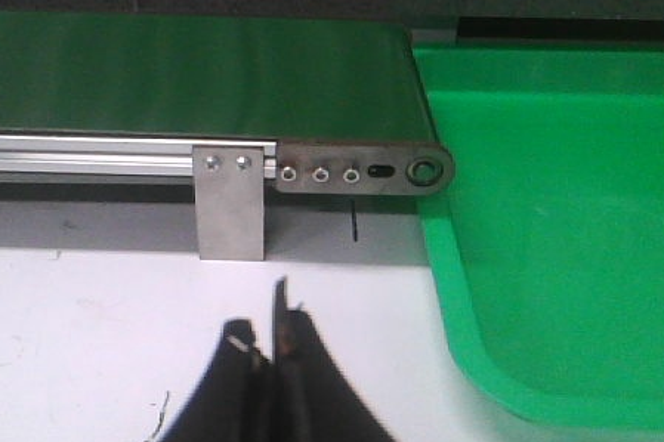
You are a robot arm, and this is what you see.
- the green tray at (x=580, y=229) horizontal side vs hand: Right.
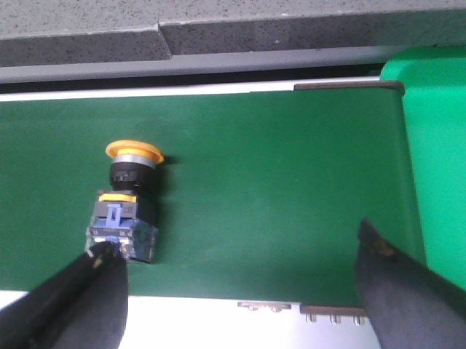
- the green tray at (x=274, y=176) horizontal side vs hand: Right.
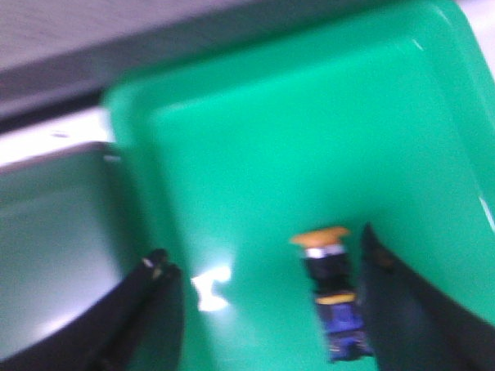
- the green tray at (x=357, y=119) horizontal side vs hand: Right.
